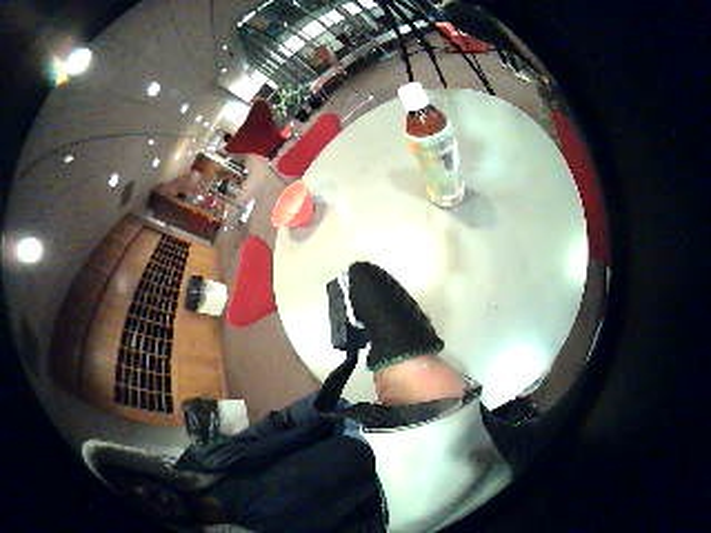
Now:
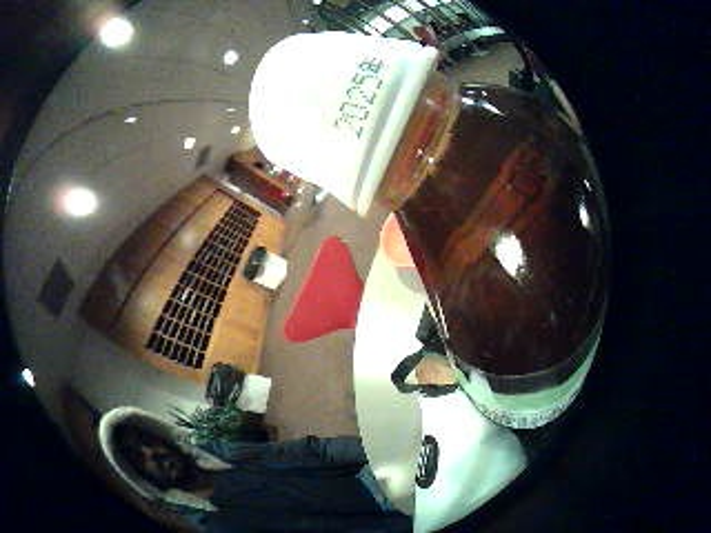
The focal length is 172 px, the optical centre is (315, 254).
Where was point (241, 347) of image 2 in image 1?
[204, 380]
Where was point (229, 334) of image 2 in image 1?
[189, 369]
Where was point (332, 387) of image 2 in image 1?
[298, 380]
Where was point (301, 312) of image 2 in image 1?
[240, 301]
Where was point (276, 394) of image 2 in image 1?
[251, 410]
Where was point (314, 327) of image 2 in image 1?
[255, 313]
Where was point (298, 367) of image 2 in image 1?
[263, 376]
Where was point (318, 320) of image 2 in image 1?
[257, 306]
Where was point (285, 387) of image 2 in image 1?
[259, 401]
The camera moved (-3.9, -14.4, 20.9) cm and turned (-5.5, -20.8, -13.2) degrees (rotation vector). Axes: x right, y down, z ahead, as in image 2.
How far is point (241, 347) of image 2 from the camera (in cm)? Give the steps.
In image 1: (204, 380)
Lens distortion: too large to triangulate
Estimated depth ≈ 247.8 cm
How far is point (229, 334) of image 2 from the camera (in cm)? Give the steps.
In image 1: (189, 369)
Lens distortion: too large to triangulate
Estimated depth ≈ 248.7 cm
